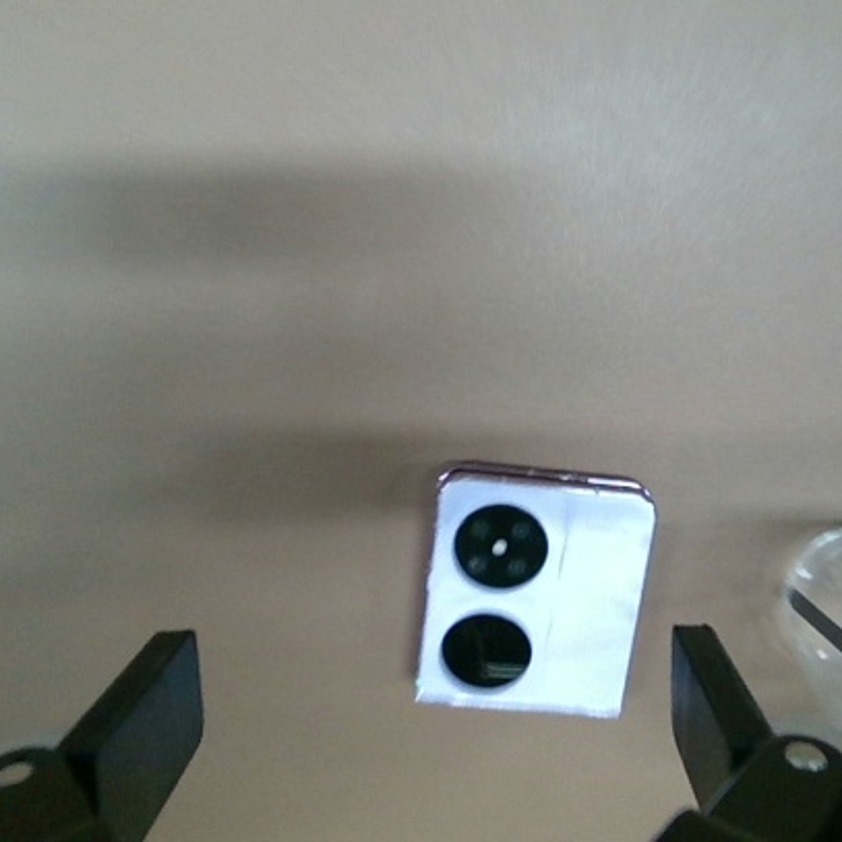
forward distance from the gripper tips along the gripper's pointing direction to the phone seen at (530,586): 10.7 cm
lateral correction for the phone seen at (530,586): right
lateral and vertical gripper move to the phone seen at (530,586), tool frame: right 2.6 cm, down 3.4 cm
